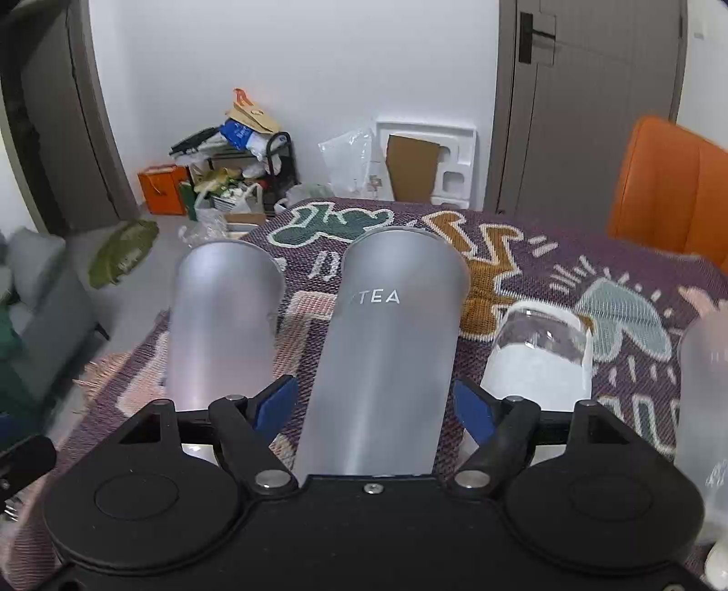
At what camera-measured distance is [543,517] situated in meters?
0.042

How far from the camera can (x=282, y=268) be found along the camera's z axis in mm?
309

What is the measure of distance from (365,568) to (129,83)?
8.577 ft

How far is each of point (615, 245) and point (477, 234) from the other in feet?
0.598

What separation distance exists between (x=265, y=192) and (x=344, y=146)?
1.505 ft

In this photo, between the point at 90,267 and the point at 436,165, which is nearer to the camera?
the point at 436,165

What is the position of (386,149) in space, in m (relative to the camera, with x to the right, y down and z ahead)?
(0.063, -0.689, 1.435)

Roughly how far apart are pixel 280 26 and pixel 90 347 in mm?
1764

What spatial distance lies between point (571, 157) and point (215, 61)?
1.843m

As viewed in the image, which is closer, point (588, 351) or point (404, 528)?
point (404, 528)

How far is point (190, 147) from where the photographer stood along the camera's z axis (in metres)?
1.473

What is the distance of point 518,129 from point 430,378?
1.461 metres

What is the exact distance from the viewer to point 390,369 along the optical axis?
6.09 inches

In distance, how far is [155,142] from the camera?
5.804ft

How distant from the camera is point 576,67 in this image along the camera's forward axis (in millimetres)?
950

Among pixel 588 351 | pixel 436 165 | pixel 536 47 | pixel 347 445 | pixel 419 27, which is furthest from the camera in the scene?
pixel 436 165

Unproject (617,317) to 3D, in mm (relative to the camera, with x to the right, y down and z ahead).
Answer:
(218, 14, 245)

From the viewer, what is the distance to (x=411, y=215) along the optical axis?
1.211 ft

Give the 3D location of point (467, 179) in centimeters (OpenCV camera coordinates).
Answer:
(43.1, -55.9, 144.4)

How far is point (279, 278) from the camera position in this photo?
0.729ft

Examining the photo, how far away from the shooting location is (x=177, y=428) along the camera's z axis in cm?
6.9

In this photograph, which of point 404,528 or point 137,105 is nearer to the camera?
point 404,528

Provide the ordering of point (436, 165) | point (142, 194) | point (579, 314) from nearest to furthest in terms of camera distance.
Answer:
point (579, 314), point (436, 165), point (142, 194)
